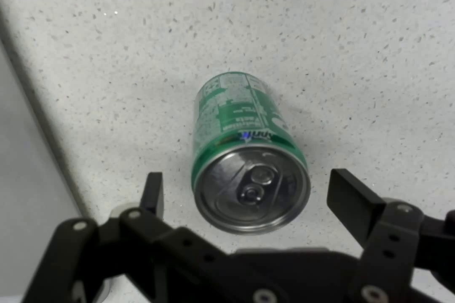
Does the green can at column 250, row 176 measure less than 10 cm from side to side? yes
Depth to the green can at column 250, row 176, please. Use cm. about 13.9 cm
